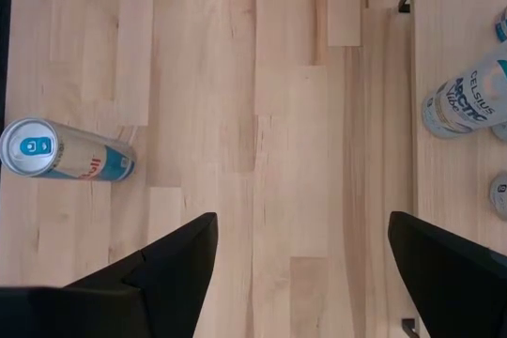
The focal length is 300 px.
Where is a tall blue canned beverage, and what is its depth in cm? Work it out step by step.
Pixel: (50, 150)
Endpoints: (65, 178), (69, 126)
Apparent span = √((69 - 65)² + (178 - 126)²) = 52 px
Actual span ≈ 4.7 cm
Depth = focal length · actual span / apparent span = 300 · 4.7 / 52 = 27.1 cm
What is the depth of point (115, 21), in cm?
40.1
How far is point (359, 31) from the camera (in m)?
0.391
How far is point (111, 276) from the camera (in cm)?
6.0
